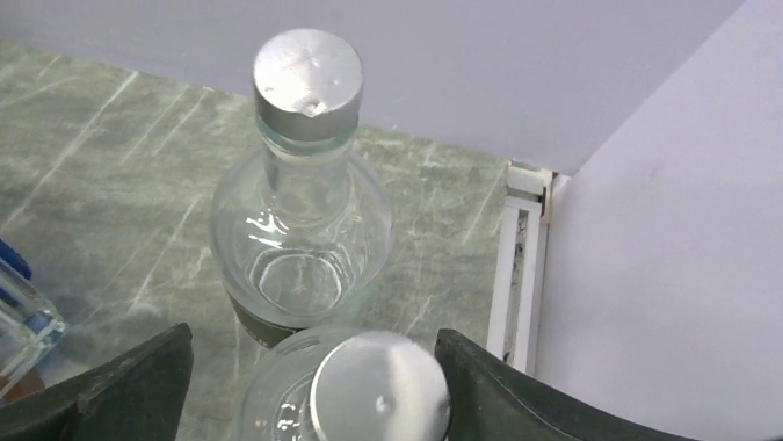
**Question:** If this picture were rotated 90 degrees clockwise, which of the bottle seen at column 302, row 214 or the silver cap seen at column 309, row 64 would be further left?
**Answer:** the bottle

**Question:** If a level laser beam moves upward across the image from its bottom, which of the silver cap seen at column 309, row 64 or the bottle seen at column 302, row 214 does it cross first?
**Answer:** the bottle

